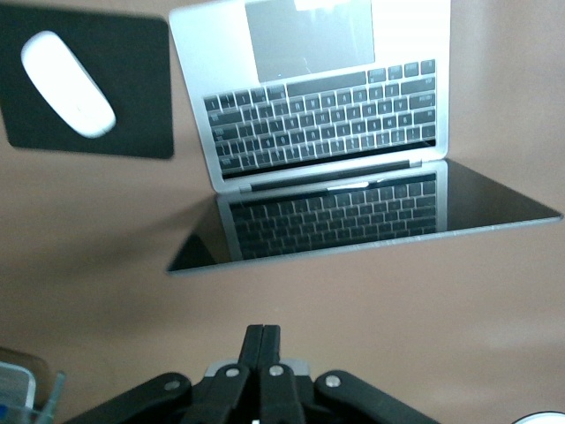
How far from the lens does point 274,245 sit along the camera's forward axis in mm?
281

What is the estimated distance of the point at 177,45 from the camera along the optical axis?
378 millimetres

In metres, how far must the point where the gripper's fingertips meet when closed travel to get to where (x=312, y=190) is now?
0.265

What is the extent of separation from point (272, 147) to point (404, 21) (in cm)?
20.1

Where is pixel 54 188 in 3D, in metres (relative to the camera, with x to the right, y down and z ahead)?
(-0.306, -0.036, 0.450)

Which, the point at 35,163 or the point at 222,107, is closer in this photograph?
the point at 222,107

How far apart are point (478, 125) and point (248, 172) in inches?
11.50

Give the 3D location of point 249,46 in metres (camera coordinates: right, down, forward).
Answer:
(-0.040, -0.189, 0.379)

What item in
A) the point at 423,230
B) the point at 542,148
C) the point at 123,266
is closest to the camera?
the point at 423,230

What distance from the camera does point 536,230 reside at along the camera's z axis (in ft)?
1.563

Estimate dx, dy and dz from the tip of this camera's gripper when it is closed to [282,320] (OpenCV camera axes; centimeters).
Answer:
(0.7, 10.1, 37.0)

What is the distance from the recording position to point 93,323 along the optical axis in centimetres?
53.6

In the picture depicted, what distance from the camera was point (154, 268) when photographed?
49.8 cm

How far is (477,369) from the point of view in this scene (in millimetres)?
578

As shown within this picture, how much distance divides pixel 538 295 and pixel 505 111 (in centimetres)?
29.5

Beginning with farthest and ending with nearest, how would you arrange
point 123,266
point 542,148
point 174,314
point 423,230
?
1. point 174,314
2. point 123,266
3. point 542,148
4. point 423,230

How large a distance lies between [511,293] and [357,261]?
0.249 metres

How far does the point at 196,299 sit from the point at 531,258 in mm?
497

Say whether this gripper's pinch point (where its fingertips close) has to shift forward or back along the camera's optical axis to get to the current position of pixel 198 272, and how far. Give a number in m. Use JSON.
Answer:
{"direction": "forward", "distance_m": 0.093}

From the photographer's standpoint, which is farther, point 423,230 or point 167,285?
point 167,285

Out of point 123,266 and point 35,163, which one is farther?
point 123,266

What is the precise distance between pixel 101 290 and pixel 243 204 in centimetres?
28.3

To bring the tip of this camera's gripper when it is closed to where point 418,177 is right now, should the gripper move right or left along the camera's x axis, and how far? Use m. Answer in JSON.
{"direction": "right", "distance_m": 0.161}

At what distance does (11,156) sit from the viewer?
43.3cm

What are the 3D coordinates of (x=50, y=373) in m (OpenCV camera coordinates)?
(-0.399, 0.267, 0.577)

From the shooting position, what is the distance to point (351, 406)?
0.097 m

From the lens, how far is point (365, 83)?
1.295 ft
